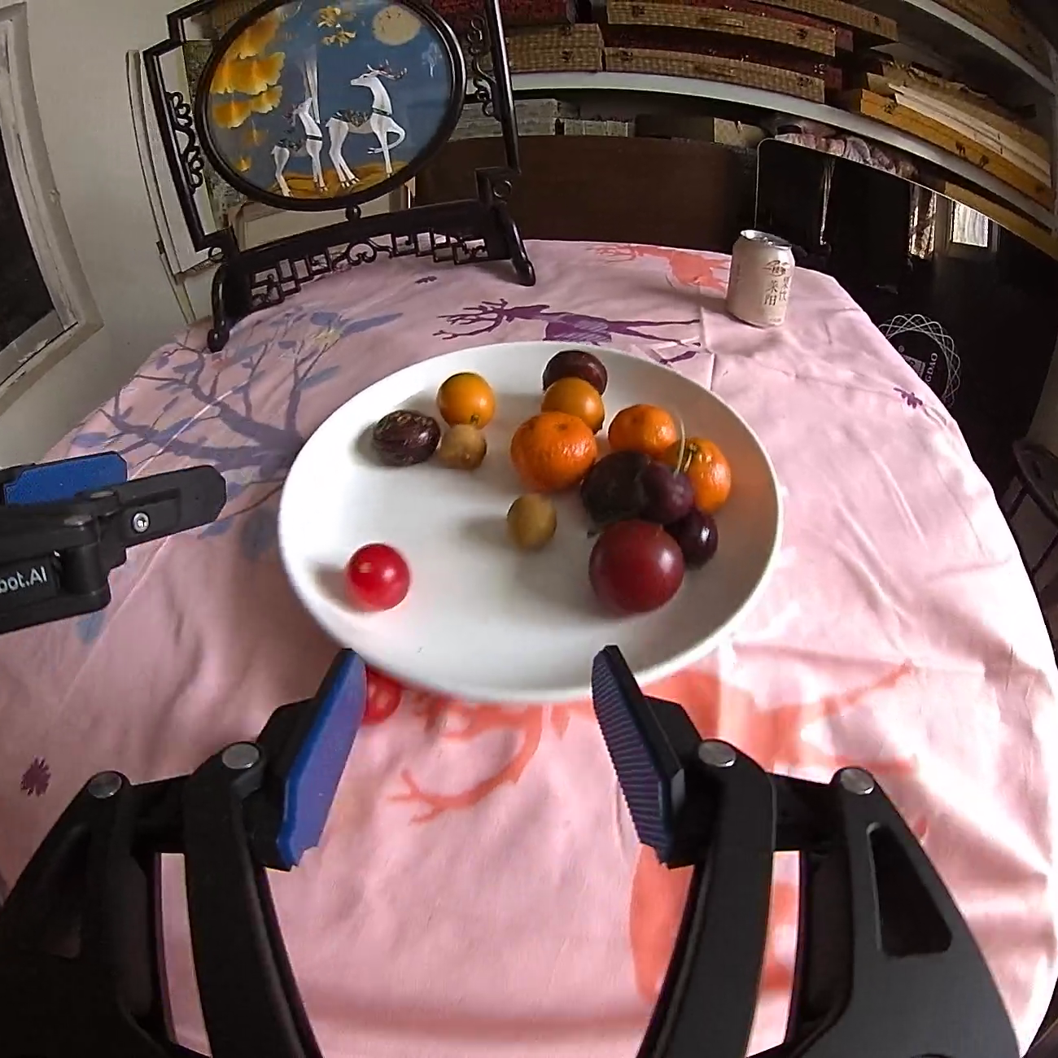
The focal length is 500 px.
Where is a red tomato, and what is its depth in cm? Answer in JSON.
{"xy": [377, 574], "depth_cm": 20.9}
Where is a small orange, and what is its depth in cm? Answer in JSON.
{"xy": [553, 446], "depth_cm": 24.7}
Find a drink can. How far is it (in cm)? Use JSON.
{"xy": [762, 273], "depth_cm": 37.1}
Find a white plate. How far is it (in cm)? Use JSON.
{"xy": [490, 622], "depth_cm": 21.7}
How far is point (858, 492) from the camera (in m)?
0.246
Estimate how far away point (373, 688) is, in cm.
18.4
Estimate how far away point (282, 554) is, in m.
0.216
